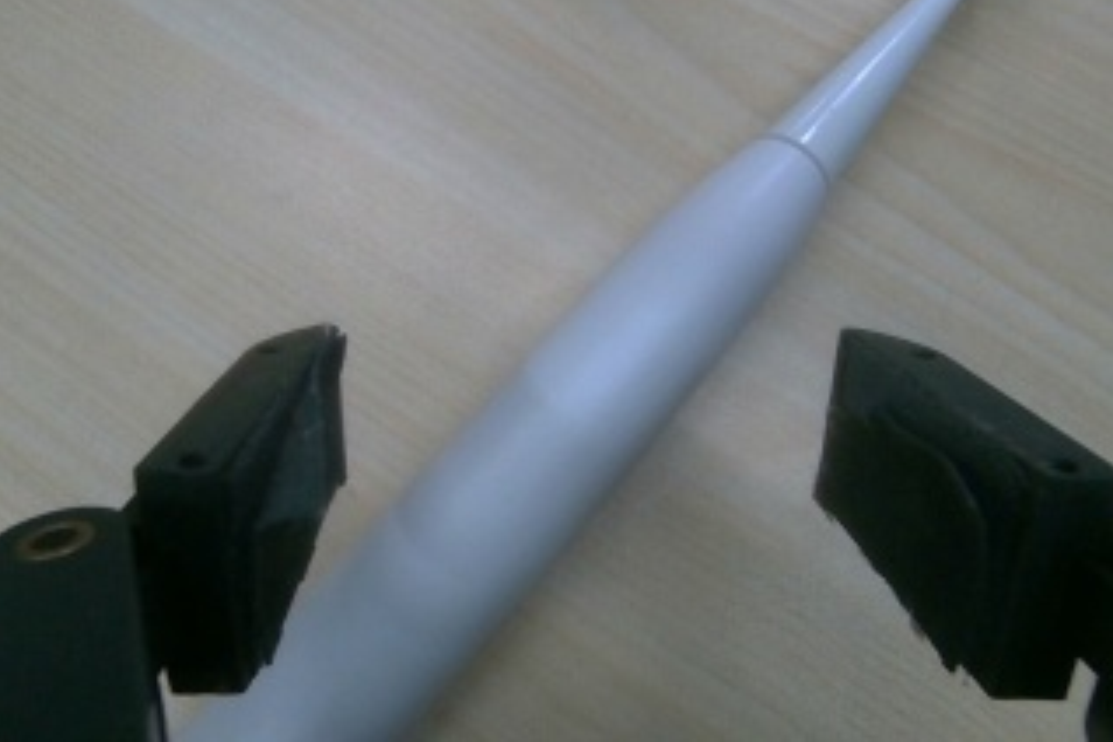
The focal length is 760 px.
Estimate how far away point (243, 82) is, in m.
0.157
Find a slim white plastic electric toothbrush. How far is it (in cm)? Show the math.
Pixel: (649, 362)
Opposite edges: (593, 293), (691, 383)
Span in the image = √((691 - 593)² + (383 - 293)²) = 133 px
Real span ≈ 2.3 cm
Depth = focal length · real span / span in the image = 760 · 2.3 / 133 = 13.1 cm
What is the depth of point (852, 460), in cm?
9.0
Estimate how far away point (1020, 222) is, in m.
0.151
